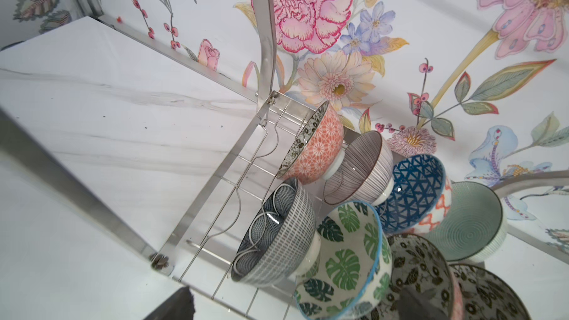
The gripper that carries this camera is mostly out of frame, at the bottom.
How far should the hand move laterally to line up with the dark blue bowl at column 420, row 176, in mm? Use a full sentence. In the left-right direction, the dark blue bowl at column 420, row 176 is displaced from the claw by 191 mm to the right.
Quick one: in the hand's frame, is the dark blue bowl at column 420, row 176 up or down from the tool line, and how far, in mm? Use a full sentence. The gripper's vertical error to the dark blue bowl at column 420, row 176, expressed in its own frame, is 50 mm down.
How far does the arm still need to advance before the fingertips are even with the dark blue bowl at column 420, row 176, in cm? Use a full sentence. Measured along the approach axis, the fingertips are short of the dark blue bowl at column 420, row 176 by 21.6 cm.
